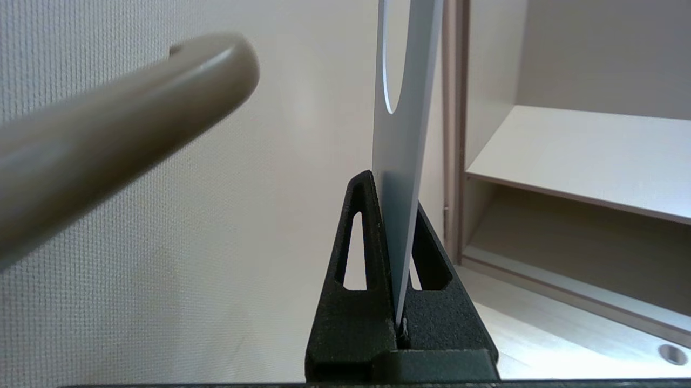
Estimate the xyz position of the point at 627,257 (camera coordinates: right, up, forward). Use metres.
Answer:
(0.845, -0.179, 1.031)

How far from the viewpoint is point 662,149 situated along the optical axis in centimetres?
89.4

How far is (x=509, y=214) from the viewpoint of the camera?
1.22m

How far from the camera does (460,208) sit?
1.02m

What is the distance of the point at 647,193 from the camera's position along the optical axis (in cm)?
80.1

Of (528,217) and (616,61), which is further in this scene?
(528,217)

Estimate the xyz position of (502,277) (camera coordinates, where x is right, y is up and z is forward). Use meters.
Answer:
(0.485, -0.247, 1.073)

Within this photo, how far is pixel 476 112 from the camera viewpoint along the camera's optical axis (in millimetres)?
937

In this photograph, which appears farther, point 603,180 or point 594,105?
point 594,105

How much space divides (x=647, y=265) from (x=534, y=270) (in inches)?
12.25

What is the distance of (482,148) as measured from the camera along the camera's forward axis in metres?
1.05

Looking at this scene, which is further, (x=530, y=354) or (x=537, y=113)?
(x=537, y=113)

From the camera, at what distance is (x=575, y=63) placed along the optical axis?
3.334 feet

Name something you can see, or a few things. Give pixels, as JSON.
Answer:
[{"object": "grey-beige door handle", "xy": [124, 124]}, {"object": "sign", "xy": [404, 162]}]

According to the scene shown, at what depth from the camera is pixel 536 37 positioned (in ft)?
3.40

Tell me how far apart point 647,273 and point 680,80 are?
0.53m

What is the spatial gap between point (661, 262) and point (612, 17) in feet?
2.31

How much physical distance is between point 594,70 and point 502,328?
2.595 feet
